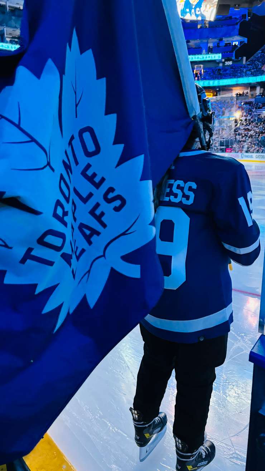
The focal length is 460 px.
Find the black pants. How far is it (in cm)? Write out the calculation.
Position in the image: (187, 380)
Opposite edges: (177, 343), (190, 449)
Apparent size = √((190 - 177)² + (449 - 343)²) = 107 px
Actual size ≈ 43.3 cm
Depth = focal length × actual size / apparent size = 460 × 43.3 / 107 = 186.1 cm
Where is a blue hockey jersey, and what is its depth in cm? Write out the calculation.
Position in the image: (201, 244)
Opposite edges: (187, 342), (214, 154)
Apparent size = √((214 - 187)² + (342 - 154)²) = 190 px
Actual size ≈ 70.4 cm
Depth = focal length × actual size / apparent size = 460 × 70.4 / 190 = 170.4 cm
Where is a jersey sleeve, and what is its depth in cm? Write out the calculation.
Position in the image: (236, 215)
Opposite edges: (227, 165), (244, 264)
Apparent size = √((244 - 227)² + (264 - 165)²) = 100 px
Actual size ≈ 35.6 cm
Depth = focal length × actual size / apparent size = 460 × 35.6 / 100 = 163.8 cm
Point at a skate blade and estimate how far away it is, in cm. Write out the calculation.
Position in the image: (151, 445)
Opposite edges: (139, 460), (166, 425)
Apparent size = √((166 - 139)² + (460 - 425)²) = 44 px
Actual size ≈ 18.9 cm
Depth = focal length × actual size / apparent size = 460 × 18.9 / 44 = 197.6 cm
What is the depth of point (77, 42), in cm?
125.9
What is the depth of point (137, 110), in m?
1.27
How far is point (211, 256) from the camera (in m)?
1.76
